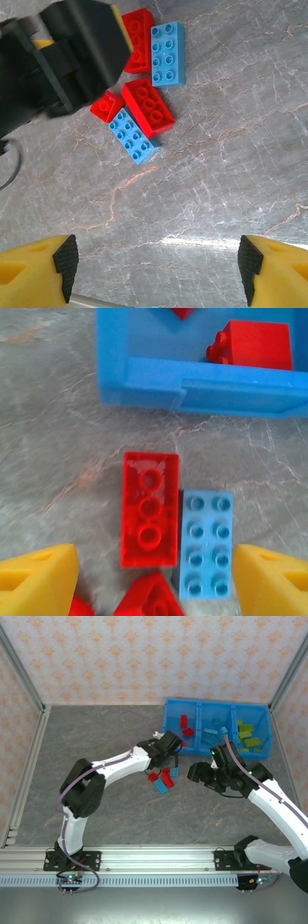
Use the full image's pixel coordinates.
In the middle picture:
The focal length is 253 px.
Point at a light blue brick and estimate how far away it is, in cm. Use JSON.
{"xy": [207, 545], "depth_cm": 15.0}
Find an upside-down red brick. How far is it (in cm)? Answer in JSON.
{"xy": [149, 516], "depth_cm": 14.5}
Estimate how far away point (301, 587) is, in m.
0.071
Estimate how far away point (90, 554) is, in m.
0.158
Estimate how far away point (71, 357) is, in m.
0.166
